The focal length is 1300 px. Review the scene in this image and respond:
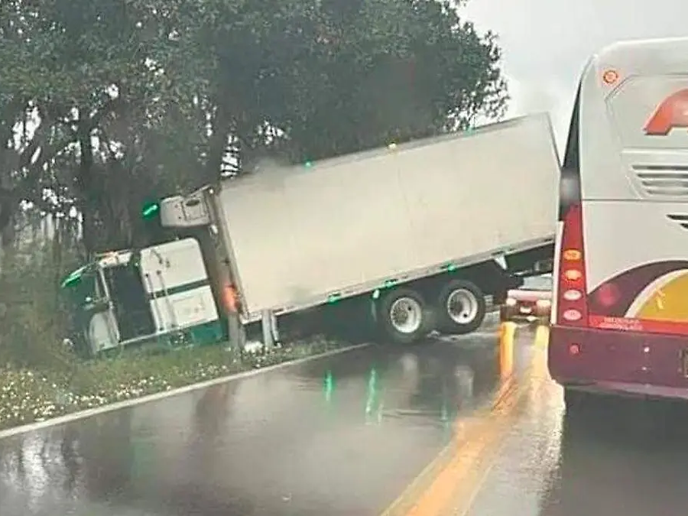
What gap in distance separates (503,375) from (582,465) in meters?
5.33

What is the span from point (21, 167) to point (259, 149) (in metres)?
3.55

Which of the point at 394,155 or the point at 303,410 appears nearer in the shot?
the point at 303,410

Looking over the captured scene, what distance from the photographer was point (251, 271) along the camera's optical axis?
1899 cm

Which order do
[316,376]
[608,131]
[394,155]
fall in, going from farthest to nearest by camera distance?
[394,155] → [316,376] → [608,131]

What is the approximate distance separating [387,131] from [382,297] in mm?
2588

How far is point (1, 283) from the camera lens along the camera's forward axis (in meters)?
27.6

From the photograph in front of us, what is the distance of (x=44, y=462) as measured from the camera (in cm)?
891

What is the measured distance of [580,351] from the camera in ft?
32.6

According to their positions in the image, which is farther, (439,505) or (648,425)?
(648,425)

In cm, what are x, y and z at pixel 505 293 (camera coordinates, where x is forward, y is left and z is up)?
(2061, -255, -57)

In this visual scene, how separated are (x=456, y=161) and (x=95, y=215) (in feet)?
19.7

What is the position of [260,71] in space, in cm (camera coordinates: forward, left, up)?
(1724, 111, 247)

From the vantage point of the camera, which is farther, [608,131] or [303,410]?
[303,410]

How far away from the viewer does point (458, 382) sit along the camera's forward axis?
1387 centimetres

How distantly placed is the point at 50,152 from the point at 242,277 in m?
3.27

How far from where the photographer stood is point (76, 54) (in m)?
15.5

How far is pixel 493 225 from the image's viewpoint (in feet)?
65.7

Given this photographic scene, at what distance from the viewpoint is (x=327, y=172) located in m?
19.2

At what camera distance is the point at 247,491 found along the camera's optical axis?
8043 mm

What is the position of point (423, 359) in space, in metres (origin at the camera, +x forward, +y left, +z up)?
(17.11, -1.05, -1.33)

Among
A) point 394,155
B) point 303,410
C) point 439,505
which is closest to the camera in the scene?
point 439,505

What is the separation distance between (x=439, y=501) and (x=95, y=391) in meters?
5.82
